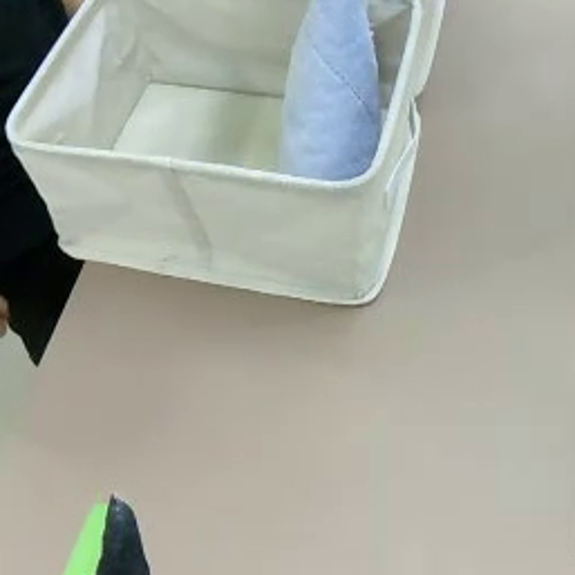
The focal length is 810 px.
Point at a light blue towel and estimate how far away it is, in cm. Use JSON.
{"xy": [332, 86], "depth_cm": 58.5}
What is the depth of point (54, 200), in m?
0.612
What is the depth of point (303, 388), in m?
0.591
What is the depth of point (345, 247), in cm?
56.4
